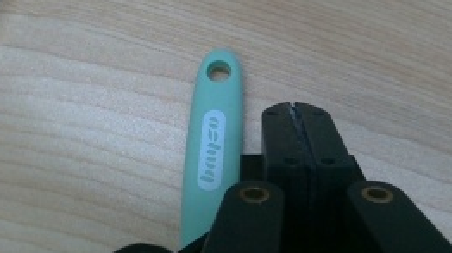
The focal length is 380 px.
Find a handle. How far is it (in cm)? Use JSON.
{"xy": [213, 143], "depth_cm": 11.3}
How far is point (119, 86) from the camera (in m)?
0.13
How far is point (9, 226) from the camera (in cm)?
11.5
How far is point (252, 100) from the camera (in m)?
0.13
